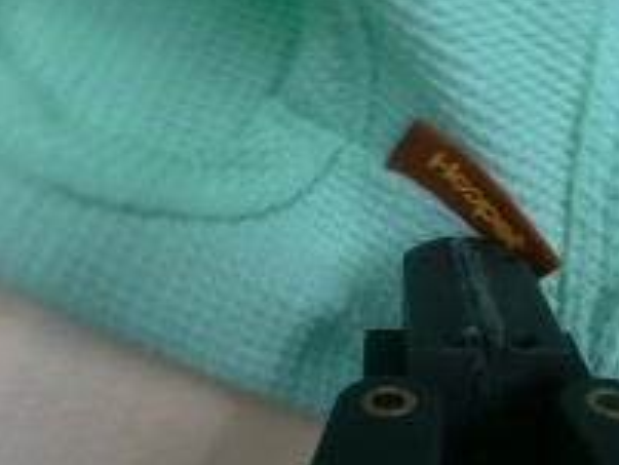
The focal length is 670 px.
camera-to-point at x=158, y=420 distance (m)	0.106
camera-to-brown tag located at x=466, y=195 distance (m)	0.096
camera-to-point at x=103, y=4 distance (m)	0.102
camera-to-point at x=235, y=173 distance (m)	0.096
